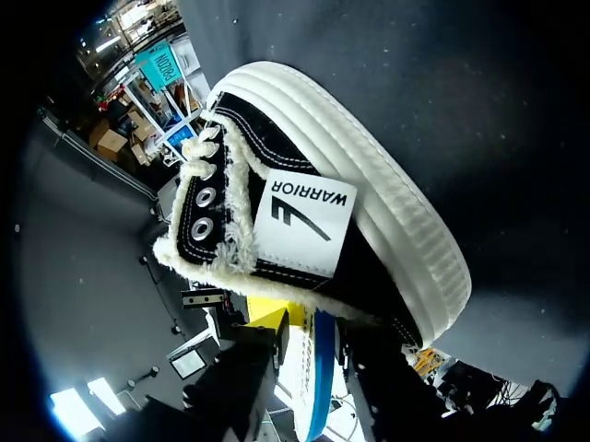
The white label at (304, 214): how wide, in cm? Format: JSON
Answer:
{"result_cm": 3.4}
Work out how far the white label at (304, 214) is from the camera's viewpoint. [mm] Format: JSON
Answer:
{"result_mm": 69}
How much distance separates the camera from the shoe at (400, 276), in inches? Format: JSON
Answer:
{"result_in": 2.7}
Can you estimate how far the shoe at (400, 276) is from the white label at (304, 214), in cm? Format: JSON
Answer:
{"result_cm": 4.5}
